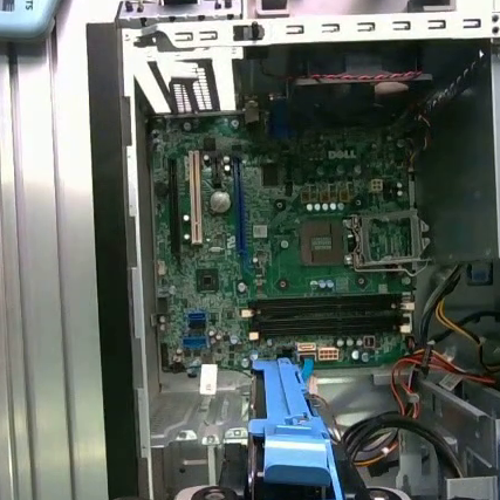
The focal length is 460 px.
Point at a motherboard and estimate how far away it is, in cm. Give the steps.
Position in the image: (289, 241)
Edge pixels: (156, 244), (422, 237)
Span in the image = sqrt((422 - 156)^2 + (244 - 237)^2) = 266 px
Real span: about 24.7 cm
Distance from the camera = focal length * real span / span in the image = 460 * 24.7 / 266 = 42.7 cm
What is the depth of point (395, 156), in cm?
44.1
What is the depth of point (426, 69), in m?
0.314
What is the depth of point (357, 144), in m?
0.442
